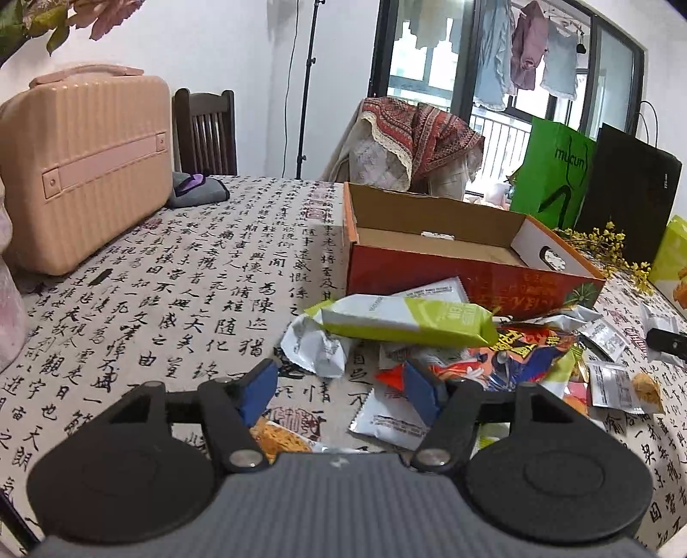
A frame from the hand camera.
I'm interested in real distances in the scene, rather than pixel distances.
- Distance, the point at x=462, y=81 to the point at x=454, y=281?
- 204.0 cm
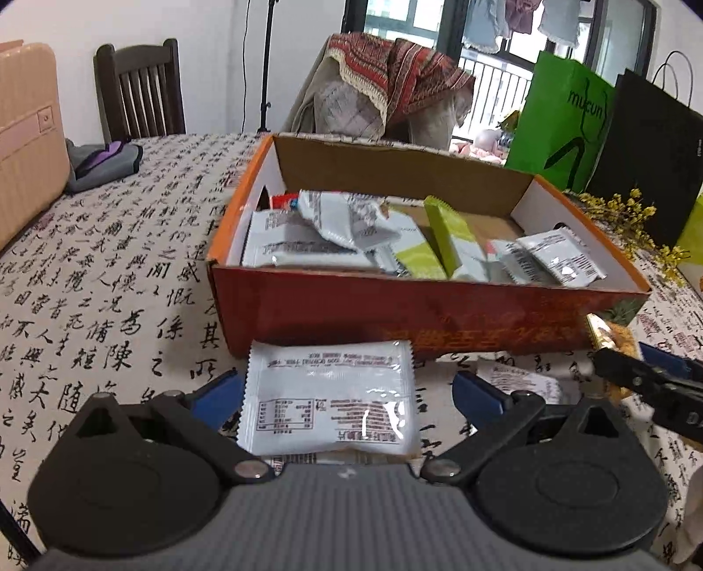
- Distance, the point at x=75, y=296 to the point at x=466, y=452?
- 28.3 cm
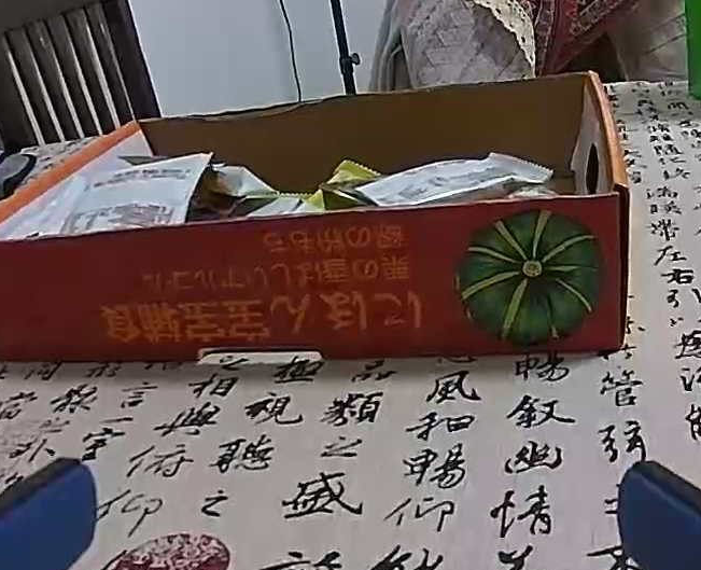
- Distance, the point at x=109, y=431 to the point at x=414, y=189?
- 17.0 cm
